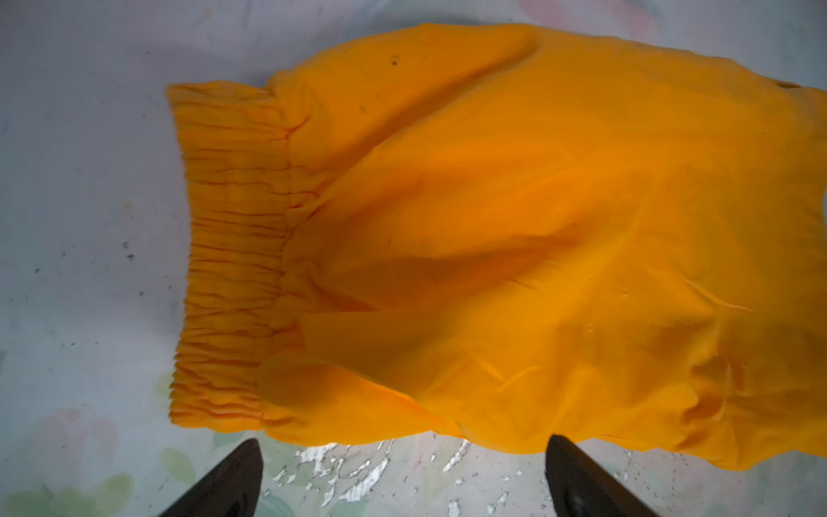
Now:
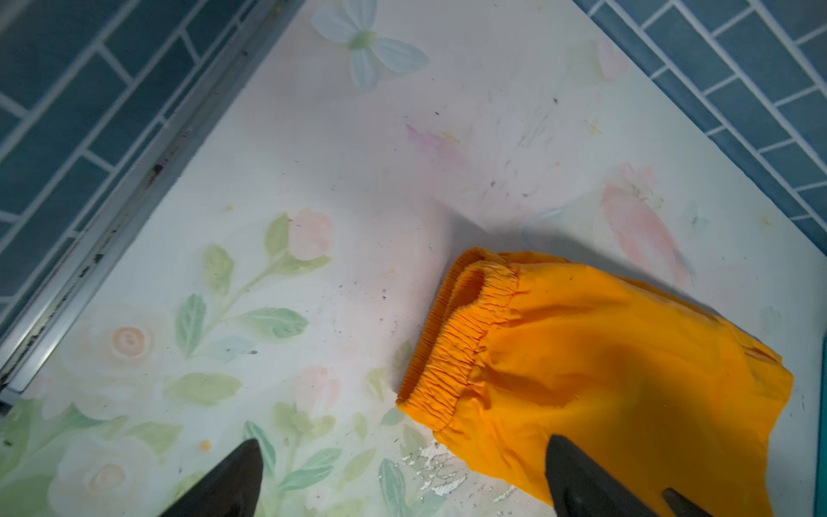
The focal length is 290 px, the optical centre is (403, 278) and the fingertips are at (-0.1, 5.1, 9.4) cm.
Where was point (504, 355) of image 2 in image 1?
[334, 254]
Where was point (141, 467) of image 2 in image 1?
out of view
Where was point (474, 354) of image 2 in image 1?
[279, 277]
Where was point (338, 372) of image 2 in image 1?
[101, 406]
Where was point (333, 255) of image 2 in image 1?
out of view
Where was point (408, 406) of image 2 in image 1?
[180, 419]
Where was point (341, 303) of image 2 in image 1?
[53, 298]
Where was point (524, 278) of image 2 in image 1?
[286, 90]
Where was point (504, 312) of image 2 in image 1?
[291, 180]
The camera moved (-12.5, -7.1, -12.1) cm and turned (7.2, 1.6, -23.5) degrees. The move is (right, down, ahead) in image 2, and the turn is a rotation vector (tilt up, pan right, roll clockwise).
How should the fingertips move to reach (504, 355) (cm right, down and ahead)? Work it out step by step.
Same point in image 1: (334, 254)
Lens distortion: small
With the camera's turn undone = (334, 254) rotated by (-7.2, -1.6, 23.5) degrees = (334, 262)
Shift in x = 334 − 504 = -170 px
Pixels from centre = 334 − 403 = -69 px
Depth = (focal length × move right − pixels from centre × move ahead) ÷ shift = (290 × (-12.5) − (-69) × (-12.1)) ÷ (-170) = (-3625 − 834.9) ÷ (-170) = -4459.9 ÷ (-170) = 26.2 cm
Right of the camera ≈ 9.1 cm
Down from the camera ≈ 6.5 cm
From the fingertips = (right, down, depth) − fingertips = (9.1, 6.5, 26.2) − (-0.1, 5.1, 9.4) = (9.2, 1.4, 16.8) cm
Is that point where the fingertips would close? no
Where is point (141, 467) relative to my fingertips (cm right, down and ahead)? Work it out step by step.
Same point in image 1: out of view, so can't triangulate
Depth by eye ≈ 22.6 cm
Right of the camera ≈ -20.5 cm
Down from the camera ≈ 13.8 cm
From the fingertips = (right, down, depth) − fingertips = (-20.5, 13.8, 22.6) − (-0.1, 5.1, 9.4) = (-20.4, 8.7, 13.2) cm
Is that point where the fingertips would close? no
